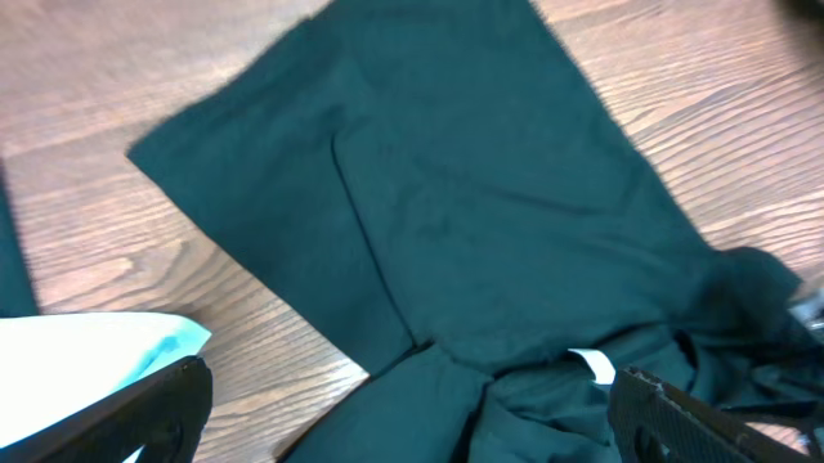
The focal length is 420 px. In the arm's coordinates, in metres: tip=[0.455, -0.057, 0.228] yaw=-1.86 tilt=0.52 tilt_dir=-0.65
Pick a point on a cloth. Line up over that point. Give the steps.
Cloth: pixel (410, 171)
Where the gripper would land: (351, 283)
Gap right in the picture ≈ 0.045 m
Gap up in the picture ≈ 0.088 m
Picture right, in the arm's axes = (cos(yaw), sin(yaw)) = (cos(-1.86), sin(-1.86)) = (-0.285, -0.958)
Picture up, in the arm's axes = (-sin(yaw), cos(yaw)) = (0.958, -0.285)
Move = gap right · picture right + gap up · picture up = 0.045 · (-0.285, -0.958) + 0.088 · (0.958, -0.285) = (0.071, -0.068) m
New position = tip + move = (0.455, -0.057) + (0.071, -0.068) = (0.526, -0.125) m
Distance to move = √(0.071² + (-0.068)²) = 0.098 m
Already lined up (within 0.02 m)? 0.098 ≥ 0.02, so no
